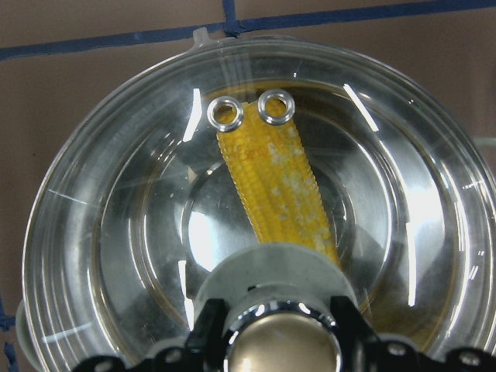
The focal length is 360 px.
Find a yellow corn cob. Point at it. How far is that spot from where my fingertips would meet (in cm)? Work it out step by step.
Where the fingertips would meet: at (276, 315), depth: about 16.0 cm
Yellow corn cob: at (264, 155), depth: about 21.8 cm
Ahead = object depth - fingertip depth = 21.8 - 16.0 = 5.8 cm
Right of the fingertips: about -0.3 cm
Down from the fingertips: about -7.6 cm
Distance = sqrt(ahead^2 + right^2 + down^2) = sqrt(5.8^2 + (-0.3)^2 + (-7.6)^2) = 9.6 cm
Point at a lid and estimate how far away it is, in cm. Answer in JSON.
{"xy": [138, 212], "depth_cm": 25.1}
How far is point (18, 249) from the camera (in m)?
0.328
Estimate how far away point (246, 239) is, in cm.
28.5
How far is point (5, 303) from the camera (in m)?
0.335
